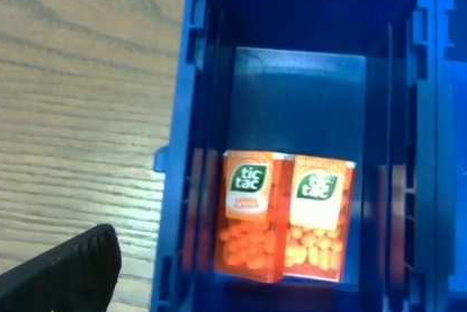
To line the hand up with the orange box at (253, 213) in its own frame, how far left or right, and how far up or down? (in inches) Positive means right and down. (-1, 2)
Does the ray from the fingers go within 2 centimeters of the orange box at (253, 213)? No.
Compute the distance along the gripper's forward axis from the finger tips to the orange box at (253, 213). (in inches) 3
